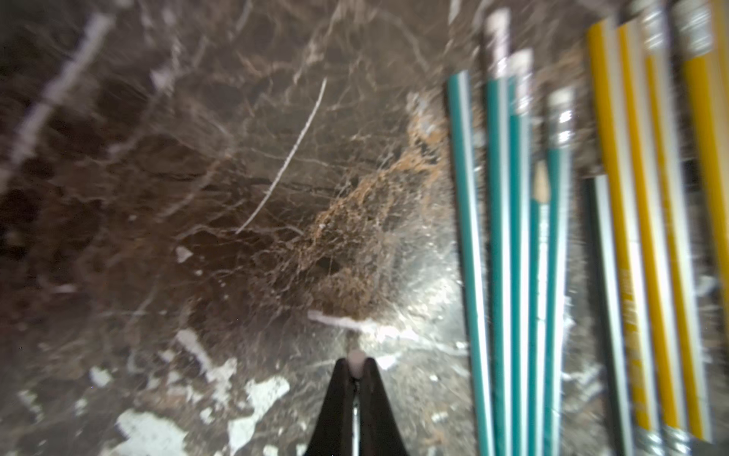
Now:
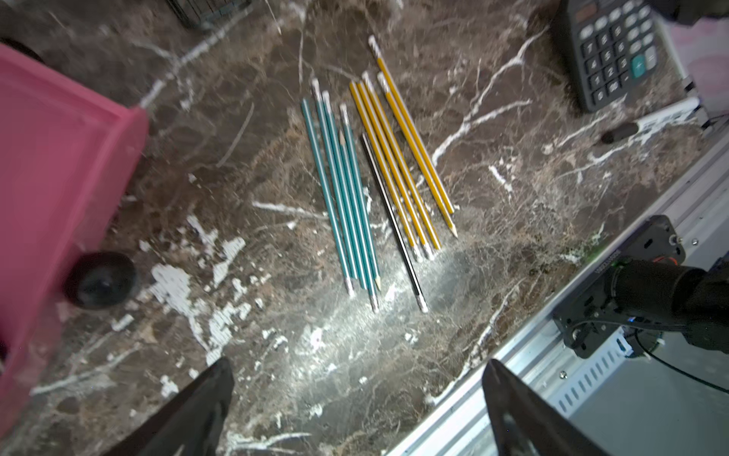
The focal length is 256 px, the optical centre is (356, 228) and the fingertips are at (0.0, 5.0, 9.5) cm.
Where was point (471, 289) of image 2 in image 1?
out of view
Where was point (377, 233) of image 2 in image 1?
[567, 390]
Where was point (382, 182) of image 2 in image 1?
[617, 289]
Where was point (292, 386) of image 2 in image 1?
out of view
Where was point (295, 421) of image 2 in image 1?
out of view
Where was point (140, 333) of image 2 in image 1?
out of view
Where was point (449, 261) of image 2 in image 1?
out of view
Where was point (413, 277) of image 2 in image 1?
out of view
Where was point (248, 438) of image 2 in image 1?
out of view
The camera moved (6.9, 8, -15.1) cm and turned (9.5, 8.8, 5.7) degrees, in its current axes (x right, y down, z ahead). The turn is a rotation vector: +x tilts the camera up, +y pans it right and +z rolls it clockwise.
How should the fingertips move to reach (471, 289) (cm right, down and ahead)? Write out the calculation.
Match in image 1: out of view, so can't triangulate
Estimated depth ≈ 29.9 cm
Right of the camera ≈ 13.4 cm
Down from the camera ≈ 6.7 cm
From the fingertips = (right, down, depth) − fingertips = (13.4, 6.7, 29.9) − (0.0, 5.0, 9.5) = (13.4, 1.7, 20.4) cm
Between the fingers? no
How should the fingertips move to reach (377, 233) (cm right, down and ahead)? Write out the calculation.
Match in image 1: (567, 390)
Lens distortion: small
Corrected for the turn = (567, 390) rotated by (-9.5, -8.8, -5.7) degrees = (543, 411)
Disparity in y = 411 − 233 = 178 px
Pixels from centre = 411 − 228 = 183 px
Depth = (focal length × move down − pixels from centre × move ahead) ÷ disparity = (256 × 8 − 183 × (-15.1)) ÷ 178 = (2048 − (-2763.3)) ÷ 178 = 4811.3 ÷ 178 = 27.0 cm
Right of the camera = (x − centre x) × depth ÷ focal length = (377 − 356) × 27.0 ÷ 256 = 2.2 cm
Down from the camera = (y − centre y) × depth ÷ focal length = (233 − 228) × 27.0 ÷ 256 = 0.5 cm
From the fingertips = (right, down, depth) − fingertips = (2.2, 0.5, 27.0) − (0.0, 5.0, 9.5) = (2.2, -4.5, 17.5) cm
Between the fingers? no
